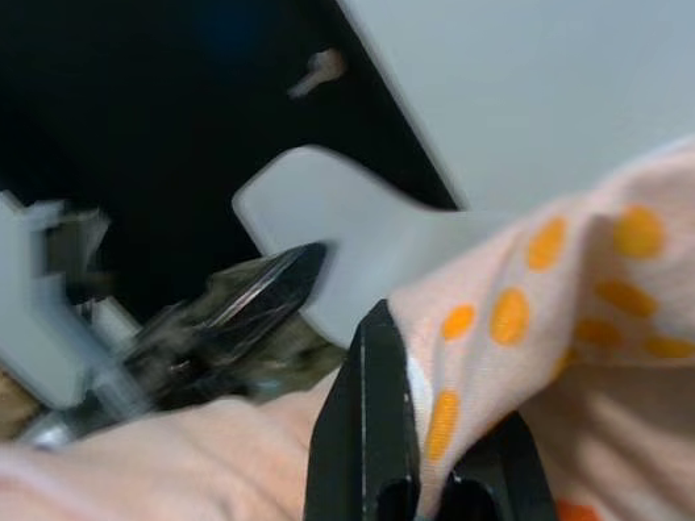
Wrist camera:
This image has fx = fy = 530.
(1) Can you measure the spot at x=494, y=416 to the spot at x=442, y=301, in cm?
Solution: Roughly 2.2 centimetres.
(2) Range to the spot at x=673, y=286, in cm?
Solution: Roughly 6.6 centimetres.
(3) Check which of the spot at x=274, y=517 and the spot at x=453, y=499 is farther from the camera.
Solution: The spot at x=274, y=517.
(4) Is the spot at x=494, y=416 less than 5 centimetres out from the lens? Reply YES or NO.
Solution: NO.
(5) what is distance of the spot at x=377, y=322 to the camera
In cm, please.
Solution: Roughly 9.1 centimetres.
(6) Which of the spot at x=274, y=419 and the spot at x=442, y=301 is at the front, depth-wise?
Solution: The spot at x=442, y=301.
